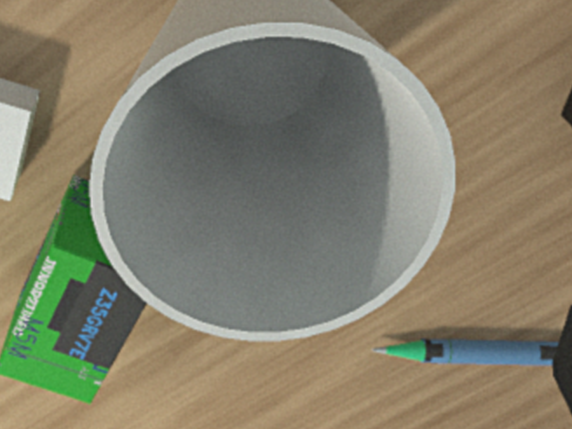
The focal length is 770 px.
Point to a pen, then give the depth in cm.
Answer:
(475, 351), 34.5 cm

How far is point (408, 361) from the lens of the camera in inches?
14.10

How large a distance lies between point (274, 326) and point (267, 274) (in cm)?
2.1

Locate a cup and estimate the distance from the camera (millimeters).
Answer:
[269,163], 265 millimeters

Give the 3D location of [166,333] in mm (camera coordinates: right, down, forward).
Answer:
(-53, 53, 337)

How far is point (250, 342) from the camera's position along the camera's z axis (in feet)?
1.128

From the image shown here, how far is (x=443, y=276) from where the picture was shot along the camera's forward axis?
334 millimetres

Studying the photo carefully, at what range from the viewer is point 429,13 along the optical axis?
0.273 m

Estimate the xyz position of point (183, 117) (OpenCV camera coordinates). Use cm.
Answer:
(-3.5, -3.3, 26.4)

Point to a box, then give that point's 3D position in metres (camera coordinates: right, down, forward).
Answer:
(70, 307), at (-0.075, 0.033, 0.264)

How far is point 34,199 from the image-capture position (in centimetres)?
29.6

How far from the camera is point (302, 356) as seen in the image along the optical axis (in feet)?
1.151

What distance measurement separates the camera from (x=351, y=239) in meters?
0.221

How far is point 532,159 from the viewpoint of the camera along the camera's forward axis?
307 mm
